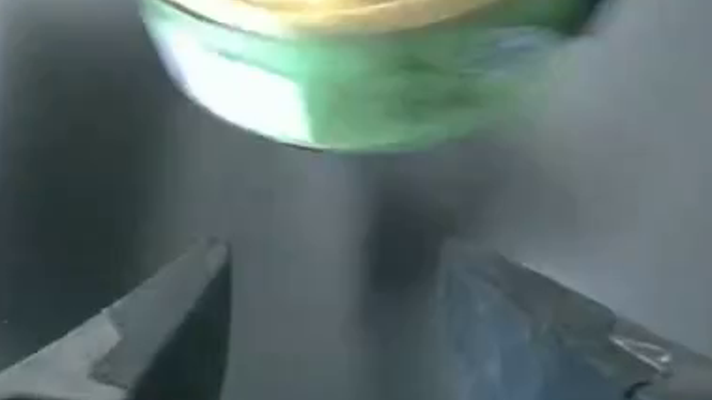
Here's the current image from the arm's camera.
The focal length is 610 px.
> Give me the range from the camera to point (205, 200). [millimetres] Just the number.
270
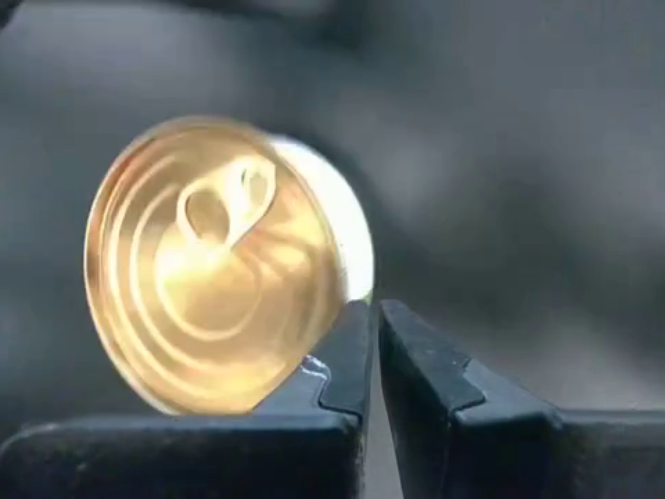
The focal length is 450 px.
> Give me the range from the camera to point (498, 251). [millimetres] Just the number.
127
